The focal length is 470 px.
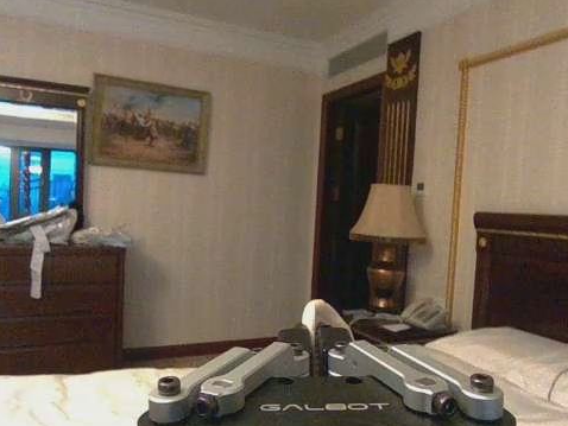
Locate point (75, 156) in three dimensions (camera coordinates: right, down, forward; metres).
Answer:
(-1.405, -0.384, 3.162)

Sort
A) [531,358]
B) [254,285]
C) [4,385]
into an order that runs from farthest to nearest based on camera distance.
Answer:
[254,285]
[531,358]
[4,385]

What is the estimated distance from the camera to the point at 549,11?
83.56 inches

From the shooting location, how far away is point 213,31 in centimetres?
357.9

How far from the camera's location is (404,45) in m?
2.985

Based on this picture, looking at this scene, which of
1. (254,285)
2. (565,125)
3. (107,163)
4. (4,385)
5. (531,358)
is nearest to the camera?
(4,385)

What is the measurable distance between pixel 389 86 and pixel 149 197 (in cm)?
185.1

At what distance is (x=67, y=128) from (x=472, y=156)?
100.07 inches

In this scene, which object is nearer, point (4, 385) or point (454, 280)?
point (4, 385)

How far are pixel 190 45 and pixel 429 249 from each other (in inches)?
89.07

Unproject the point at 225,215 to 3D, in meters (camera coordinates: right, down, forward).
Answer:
(-0.460, 0.020, 3.675)

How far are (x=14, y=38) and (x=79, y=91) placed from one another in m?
0.491

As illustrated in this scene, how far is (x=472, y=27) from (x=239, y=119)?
5.948 feet

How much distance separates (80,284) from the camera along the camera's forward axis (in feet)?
9.050

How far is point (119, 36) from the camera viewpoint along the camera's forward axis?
329.4 centimetres

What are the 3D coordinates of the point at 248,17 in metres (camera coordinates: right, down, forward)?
(-0.255, -1.425, 3.447)

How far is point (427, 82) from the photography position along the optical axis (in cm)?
283.2

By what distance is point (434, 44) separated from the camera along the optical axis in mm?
2785

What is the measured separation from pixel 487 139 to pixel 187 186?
2115 mm

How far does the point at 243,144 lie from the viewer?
3.718 meters

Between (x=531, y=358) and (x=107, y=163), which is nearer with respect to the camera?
(x=531, y=358)

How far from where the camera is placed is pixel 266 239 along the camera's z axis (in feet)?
12.600

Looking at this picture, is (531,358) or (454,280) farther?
(454,280)
